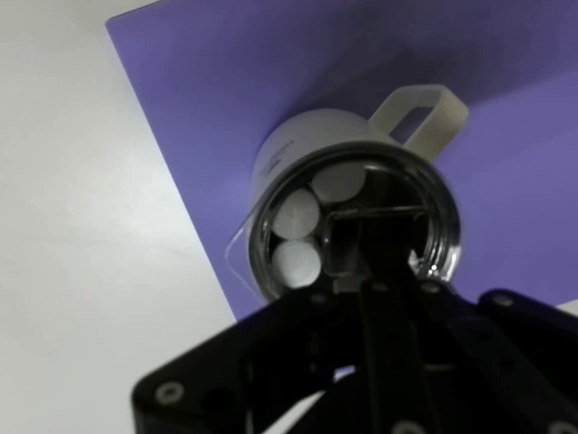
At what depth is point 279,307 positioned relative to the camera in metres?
0.12

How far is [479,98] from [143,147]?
0.20 metres

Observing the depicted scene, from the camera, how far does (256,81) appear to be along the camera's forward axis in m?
0.24

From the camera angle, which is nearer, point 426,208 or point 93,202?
point 426,208

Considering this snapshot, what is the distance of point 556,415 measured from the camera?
0.07 metres

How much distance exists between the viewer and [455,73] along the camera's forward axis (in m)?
0.25

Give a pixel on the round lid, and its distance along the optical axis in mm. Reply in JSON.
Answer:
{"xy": [443, 205], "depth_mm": 169}

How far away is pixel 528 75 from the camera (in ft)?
0.82

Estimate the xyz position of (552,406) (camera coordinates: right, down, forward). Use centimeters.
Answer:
(4.4, 3.2, 7.3)

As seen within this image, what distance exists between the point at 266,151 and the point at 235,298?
111 mm

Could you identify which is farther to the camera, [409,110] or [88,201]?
[88,201]

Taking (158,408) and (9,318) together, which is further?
(9,318)

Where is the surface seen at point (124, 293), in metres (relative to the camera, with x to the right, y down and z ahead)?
(-0.106, 0.049, 0.288)

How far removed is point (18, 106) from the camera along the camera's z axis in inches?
9.59

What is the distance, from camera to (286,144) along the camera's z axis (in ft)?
0.64

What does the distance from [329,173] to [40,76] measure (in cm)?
17.3

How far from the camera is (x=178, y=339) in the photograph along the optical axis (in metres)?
0.30

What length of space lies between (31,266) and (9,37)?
0.431 ft
